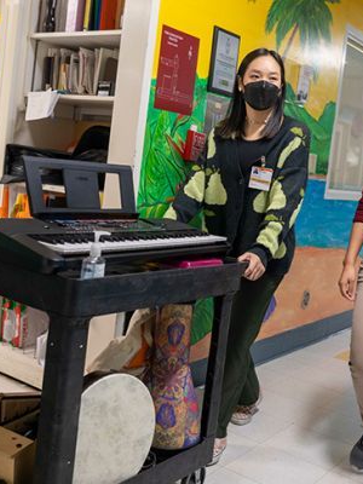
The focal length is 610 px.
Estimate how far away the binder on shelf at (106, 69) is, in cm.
300.0
